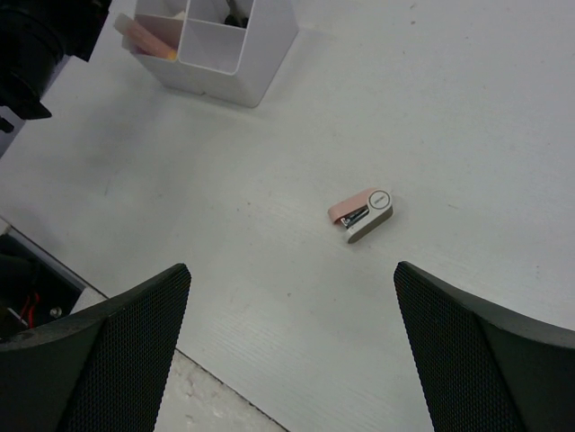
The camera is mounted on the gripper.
How broad is the small pink-and-white stapler at (362, 211) (cm)? Round it. Digits only.
4
Tell me how long the small pink-and-white stapler at (362, 211) is, end to end. (in cm) Round it. Digits only.
6
So which is further, the small pink-and-white stapler at (362, 211) or the pink-orange marker at (154, 47)?
pink-orange marker
